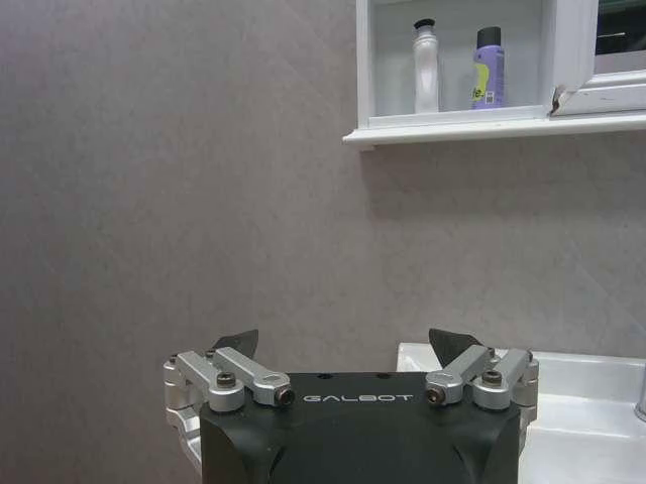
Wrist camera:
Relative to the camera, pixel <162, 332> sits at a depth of 92.4 centimeters.
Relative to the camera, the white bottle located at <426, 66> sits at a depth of 61.5 centimeters.
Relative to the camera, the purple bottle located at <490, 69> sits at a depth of 58.2 centimeters.
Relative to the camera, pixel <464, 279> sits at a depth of 71.6 centimeters.
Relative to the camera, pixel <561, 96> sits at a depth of 53.5 centimeters.
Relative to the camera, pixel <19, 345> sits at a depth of 105.6 centimeters.
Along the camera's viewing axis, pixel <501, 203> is 68.1 centimeters out.
